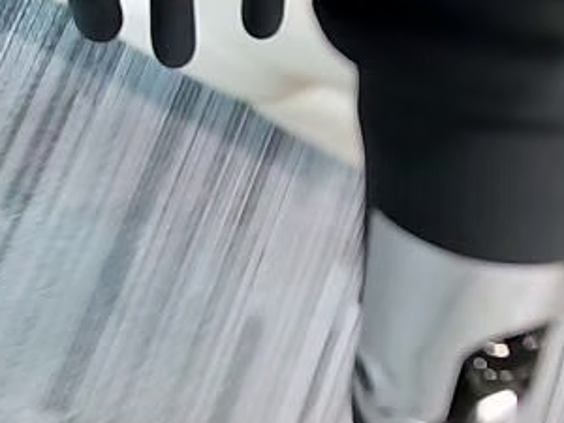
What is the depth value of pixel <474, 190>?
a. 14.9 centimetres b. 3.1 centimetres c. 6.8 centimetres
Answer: c
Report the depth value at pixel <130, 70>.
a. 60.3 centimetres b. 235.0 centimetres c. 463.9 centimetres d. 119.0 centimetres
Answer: a
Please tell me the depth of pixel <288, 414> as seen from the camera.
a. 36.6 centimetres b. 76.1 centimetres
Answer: b
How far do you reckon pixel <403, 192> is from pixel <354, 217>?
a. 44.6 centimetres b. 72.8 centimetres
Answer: b
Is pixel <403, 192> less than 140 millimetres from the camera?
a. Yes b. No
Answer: a
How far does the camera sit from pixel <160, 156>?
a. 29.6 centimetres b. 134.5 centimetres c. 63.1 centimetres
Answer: c
